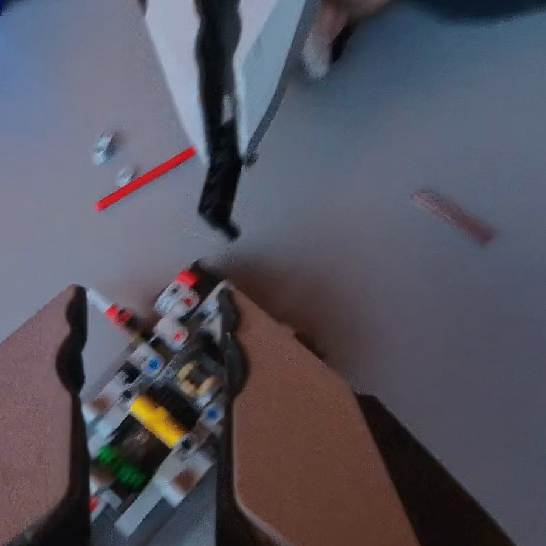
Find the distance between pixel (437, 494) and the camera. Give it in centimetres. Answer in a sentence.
The estimated depth of pixel (437, 494) from the camera is 7.8 centimetres.

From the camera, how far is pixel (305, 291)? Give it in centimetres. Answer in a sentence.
The z-distance from the camera to pixel (305, 291) is 24.7 centimetres.

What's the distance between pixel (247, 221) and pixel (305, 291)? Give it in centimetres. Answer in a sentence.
Going straight from pixel (247, 221) to pixel (305, 291) covers 4.7 centimetres.

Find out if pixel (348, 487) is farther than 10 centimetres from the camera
No.

